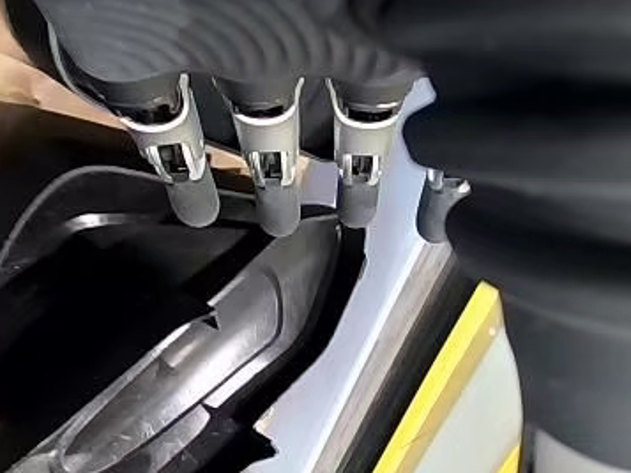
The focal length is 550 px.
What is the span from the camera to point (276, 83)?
0.423 ft

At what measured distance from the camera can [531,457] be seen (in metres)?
0.070

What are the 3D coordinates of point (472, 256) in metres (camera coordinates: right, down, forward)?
(0.019, 0.003, 0.070)

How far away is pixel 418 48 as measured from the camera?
0.215ft

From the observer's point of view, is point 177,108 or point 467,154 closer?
point 467,154

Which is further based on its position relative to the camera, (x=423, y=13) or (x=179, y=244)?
(x=179, y=244)

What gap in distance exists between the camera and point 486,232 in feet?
0.221

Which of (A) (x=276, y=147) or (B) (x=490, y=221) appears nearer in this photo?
(B) (x=490, y=221)

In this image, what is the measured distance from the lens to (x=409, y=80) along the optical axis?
128 mm

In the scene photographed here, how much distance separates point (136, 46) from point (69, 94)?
23.0 centimetres

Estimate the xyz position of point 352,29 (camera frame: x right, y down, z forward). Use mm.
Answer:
(5, -26, 77)

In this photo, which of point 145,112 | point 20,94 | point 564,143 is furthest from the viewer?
point 20,94

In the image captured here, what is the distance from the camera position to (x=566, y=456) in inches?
2.51

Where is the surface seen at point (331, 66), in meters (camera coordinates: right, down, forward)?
(0.003, -0.028, 0.099)

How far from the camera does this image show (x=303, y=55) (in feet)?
0.314

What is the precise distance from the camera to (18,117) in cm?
28.9

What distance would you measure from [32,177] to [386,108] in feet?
0.666

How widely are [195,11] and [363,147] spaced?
2.86 inches

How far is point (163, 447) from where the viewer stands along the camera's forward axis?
14.95 inches

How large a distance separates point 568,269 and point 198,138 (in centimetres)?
11.1

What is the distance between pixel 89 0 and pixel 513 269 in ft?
0.239

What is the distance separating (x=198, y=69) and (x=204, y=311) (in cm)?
22.8

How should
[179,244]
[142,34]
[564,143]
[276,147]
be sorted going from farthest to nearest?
1. [179,244]
2. [276,147]
3. [142,34]
4. [564,143]
